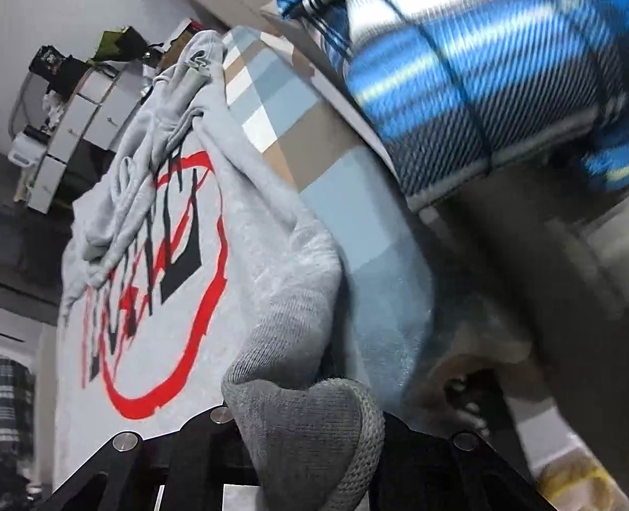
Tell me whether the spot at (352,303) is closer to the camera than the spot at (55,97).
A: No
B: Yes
B
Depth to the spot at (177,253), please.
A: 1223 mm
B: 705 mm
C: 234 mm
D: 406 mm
C
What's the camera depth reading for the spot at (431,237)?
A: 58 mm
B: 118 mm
B
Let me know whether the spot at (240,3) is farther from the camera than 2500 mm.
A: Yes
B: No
B
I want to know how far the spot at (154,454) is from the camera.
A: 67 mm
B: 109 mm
A
